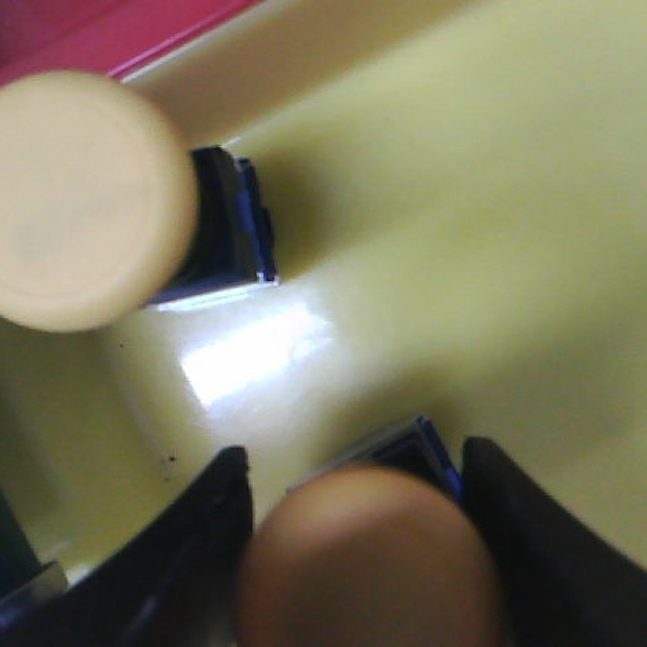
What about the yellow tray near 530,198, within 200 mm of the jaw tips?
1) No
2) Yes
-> 2)
